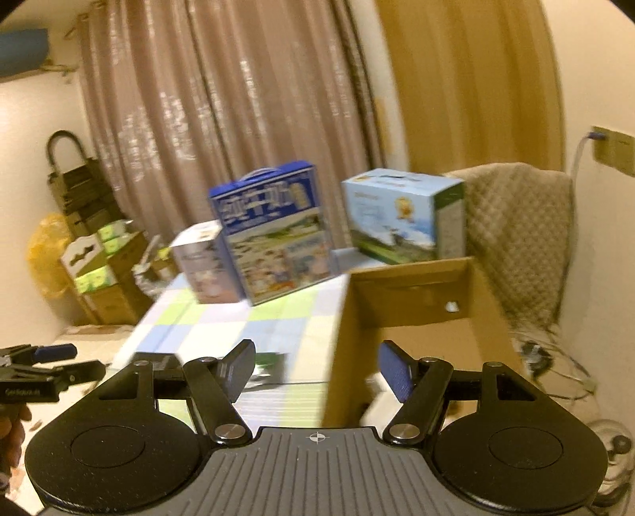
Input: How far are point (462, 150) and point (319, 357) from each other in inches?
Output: approx. 23.7 in
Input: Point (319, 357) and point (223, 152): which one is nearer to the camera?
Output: point (319, 357)
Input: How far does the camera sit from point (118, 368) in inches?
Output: approx. 22.7 in
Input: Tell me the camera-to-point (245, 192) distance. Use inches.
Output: approx. 22.4 in
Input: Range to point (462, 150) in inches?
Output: approx. 25.3 in
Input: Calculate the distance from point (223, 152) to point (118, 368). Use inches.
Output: approx. 50.2 in
